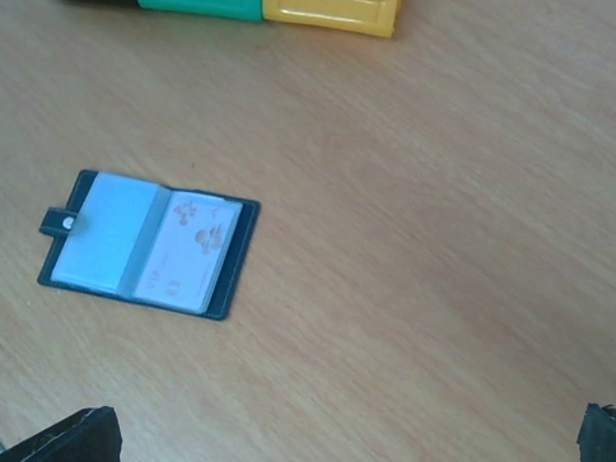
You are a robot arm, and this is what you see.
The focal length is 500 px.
If this photo were cut into a left photo and a right photo, which one, left or right, would the navy-blue bifold card holder @ (x=140, y=242) mostly be missing from?
Right.
A hand reaching in from which edge of the photo is less likely to knock the navy-blue bifold card holder @ (x=140, y=242), right or left?
Right.
